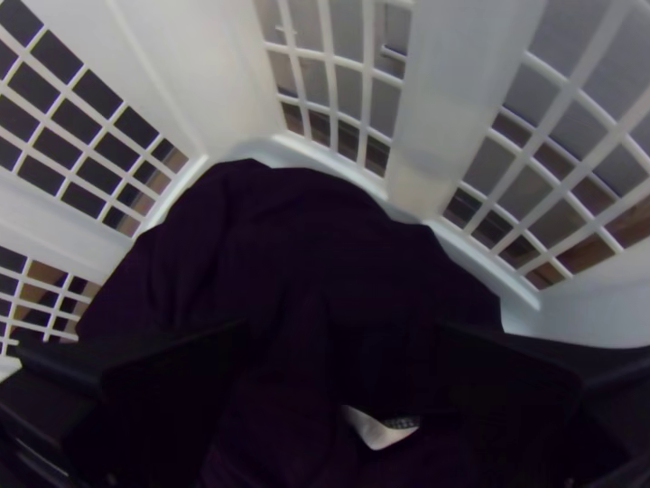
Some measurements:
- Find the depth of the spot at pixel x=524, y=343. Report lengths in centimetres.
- 6.0 centimetres
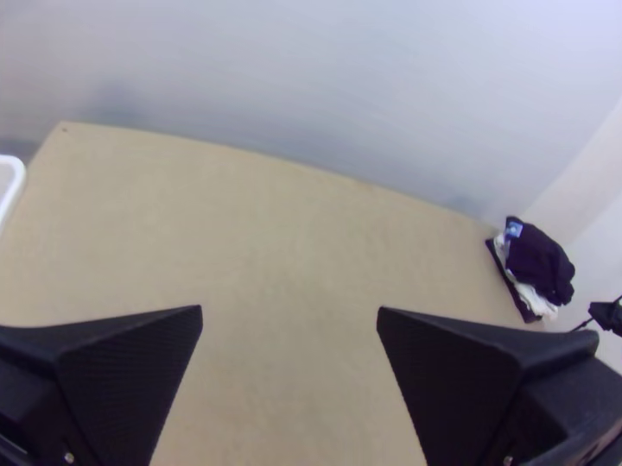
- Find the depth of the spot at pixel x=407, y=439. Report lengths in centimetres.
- 29.7 centimetres
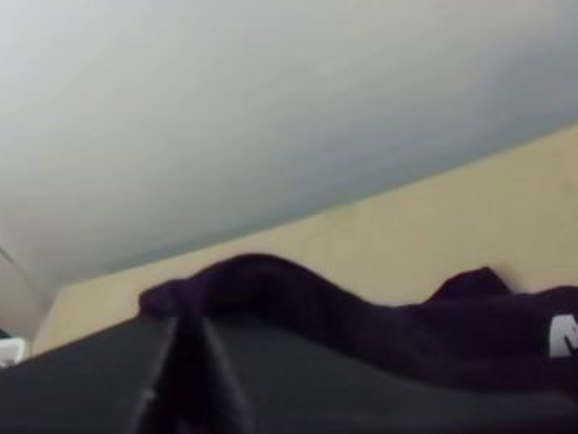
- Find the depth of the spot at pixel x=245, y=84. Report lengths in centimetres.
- 68.5 centimetres
